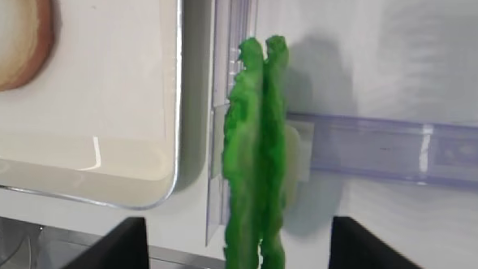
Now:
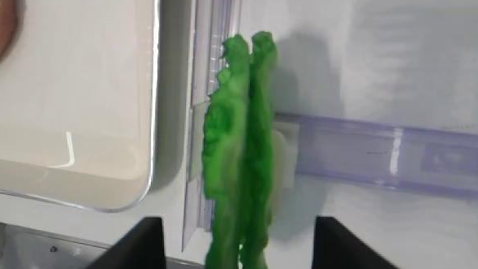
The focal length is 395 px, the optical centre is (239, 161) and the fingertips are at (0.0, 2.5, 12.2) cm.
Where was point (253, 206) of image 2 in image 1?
[268, 191]
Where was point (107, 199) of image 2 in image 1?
[135, 198]
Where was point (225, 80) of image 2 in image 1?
[240, 77]
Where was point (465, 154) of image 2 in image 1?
out of view
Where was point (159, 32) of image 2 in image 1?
[182, 40]
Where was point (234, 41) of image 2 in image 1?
[248, 43]
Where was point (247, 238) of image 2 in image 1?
[263, 220]
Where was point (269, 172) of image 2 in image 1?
[281, 158]
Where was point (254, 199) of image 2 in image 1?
[269, 184]
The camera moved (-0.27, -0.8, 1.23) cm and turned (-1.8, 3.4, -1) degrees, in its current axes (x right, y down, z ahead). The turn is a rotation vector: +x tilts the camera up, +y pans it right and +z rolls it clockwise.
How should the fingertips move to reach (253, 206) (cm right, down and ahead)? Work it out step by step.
Match in image 1: (268, 191)
Lens distortion: small
Corrected for the turn = (268, 191) rotated by (1.8, -3.4, 1) degrees = (244, 179)
Shift in y = 179 − 206 = -27 px
Pixels from centre = 179 − 161 = 18 px
Depth = (focal length × move down − pixels from centre × move ahead) / shift = (395 × (-0.8) − 18 × 1.23) / (-27) = (-316 − 22.14) / (-27) = -338.14 / (-27) = 12.5 cm
Right of the camera = (x − centre x) × depth / focal length = (253 − 239) × 12.5 / 395 = 0.4 cm
Down from the camera = (y − centre y) × depth / focal length = (206 − 161) × 12.5 / 395 = 1.4 cm
Offset = (right, down, depth) − fingertips = (0.4, 1.4, 12.5) − (0.0, 2.5, 12.2) = (0.4, -1.1, 0.3) cm
Would the fingertips close on that exact spot? maybe
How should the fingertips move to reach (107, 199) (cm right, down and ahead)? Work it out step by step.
Match in image 1: (135, 198)
Lens distortion: small
Corrected for the turn = (135, 198) rotated by (1.8, -3.4, 1) degrees = (109, 184)
Shift in y = 184 − 199 = -15 px
Pixels from centre = 184 − 161 = 23 px
Depth = (focal length × move down − pixels from centre × move ahead) / shift = (395 × (-0.8) − 23 × 1.23) / (-15) = (-316 − 28.29) / (-15) = -344.29 / (-15) = 23.0 cm
Right of the camera = (x − centre x) × depth / focal length = (107 − 239) × 23.0 / 395 = -7.7 cm
Down from the camera = (y − centre y) × depth / focal length = (199 − 161) × 23.0 / 395 = 2.2 cm
Offset = (right, down, depth) − fingertips = (-7.7, 2.2, 23.0) − (0.0, 2.5, 12.2) = (-7.7, -0.3, 10.8) cm
Would the fingertips close on that exact spot? no
